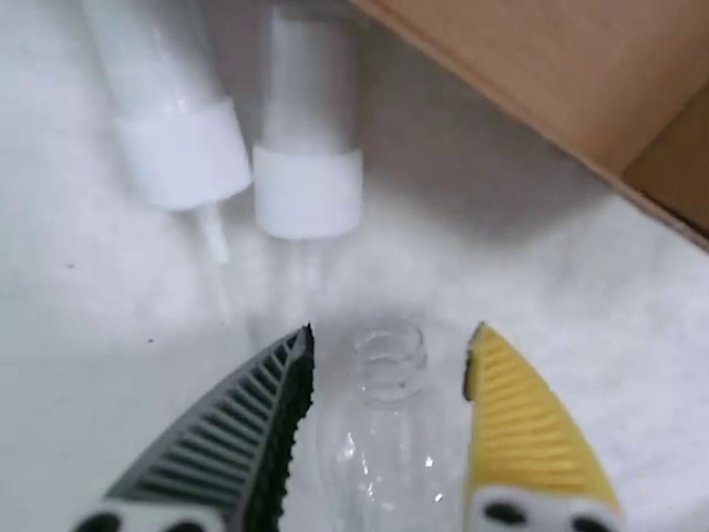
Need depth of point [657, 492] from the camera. Maybe 205 millimetres.
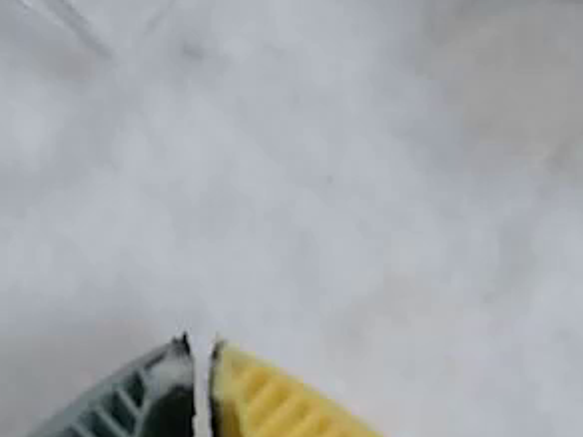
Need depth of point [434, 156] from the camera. Maybe 194 millimetres.
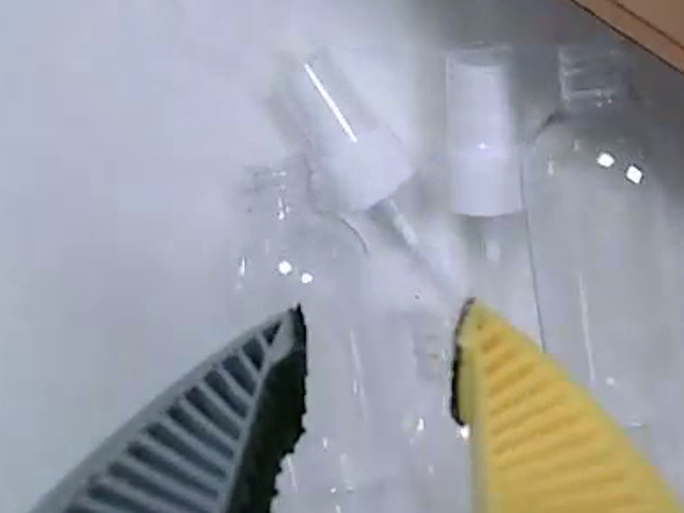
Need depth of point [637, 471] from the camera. Maybe 96 millimetres.
